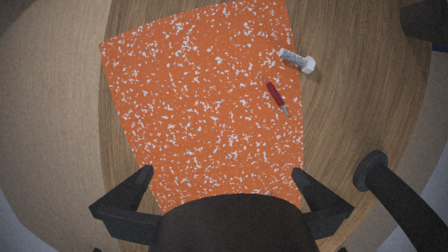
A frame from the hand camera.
1. Euclidean distance, fingertips → the bolt @ column 298, row 60, in centimeters?
15.4
2. Euclidean distance, fingertips → the plug @ column 276, row 96, in centimeters?
12.6
